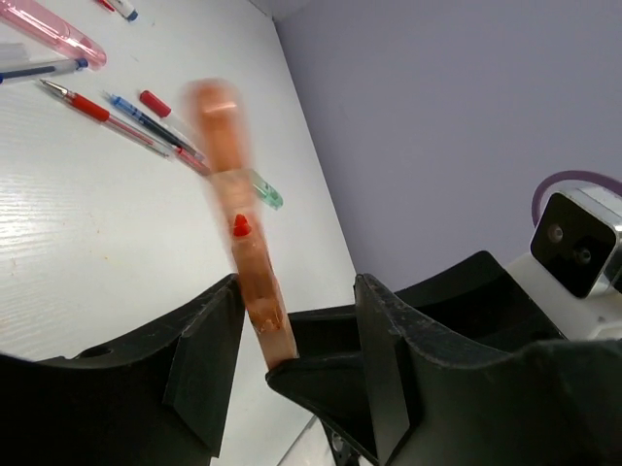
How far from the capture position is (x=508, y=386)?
0.039 metres

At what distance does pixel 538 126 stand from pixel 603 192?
0.617m

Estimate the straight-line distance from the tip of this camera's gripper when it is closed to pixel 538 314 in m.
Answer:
0.108

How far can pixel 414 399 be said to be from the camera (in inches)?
2.45

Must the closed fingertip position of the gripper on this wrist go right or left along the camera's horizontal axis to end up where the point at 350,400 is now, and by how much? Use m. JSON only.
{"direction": "right", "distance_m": 0.021}

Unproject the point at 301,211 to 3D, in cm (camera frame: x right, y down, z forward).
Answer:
(-2.1, -4.6, 64.9)

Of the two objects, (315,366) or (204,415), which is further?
(315,366)

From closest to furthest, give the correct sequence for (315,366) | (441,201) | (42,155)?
(315,366), (42,155), (441,201)

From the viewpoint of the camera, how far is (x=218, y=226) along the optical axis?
429 mm

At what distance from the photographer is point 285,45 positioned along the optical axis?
0.876 metres

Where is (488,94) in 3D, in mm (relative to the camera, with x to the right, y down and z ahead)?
(334, -275, 721)

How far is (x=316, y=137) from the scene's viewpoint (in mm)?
866

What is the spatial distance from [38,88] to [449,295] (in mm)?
322

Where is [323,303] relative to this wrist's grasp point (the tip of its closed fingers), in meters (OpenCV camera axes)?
(0.021, 0.089, 0.465)

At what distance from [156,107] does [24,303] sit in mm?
235

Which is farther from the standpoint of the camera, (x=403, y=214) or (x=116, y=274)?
(x=403, y=214)

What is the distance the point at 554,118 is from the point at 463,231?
25.8 cm

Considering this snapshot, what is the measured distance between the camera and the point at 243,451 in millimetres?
359

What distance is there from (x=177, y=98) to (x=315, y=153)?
1.312 ft

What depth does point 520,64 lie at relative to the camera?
0.695m

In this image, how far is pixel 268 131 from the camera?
0.626 metres

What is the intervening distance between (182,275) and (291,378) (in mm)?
243

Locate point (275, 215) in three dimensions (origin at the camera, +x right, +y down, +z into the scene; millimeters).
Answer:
(-56, -34, 560)

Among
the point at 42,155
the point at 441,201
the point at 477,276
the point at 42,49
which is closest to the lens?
the point at 477,276

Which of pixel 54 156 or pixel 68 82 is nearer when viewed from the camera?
pixel 54 156

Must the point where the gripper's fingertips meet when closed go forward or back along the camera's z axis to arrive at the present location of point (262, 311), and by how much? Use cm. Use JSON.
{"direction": "back", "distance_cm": 2.0}

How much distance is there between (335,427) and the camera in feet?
0.538
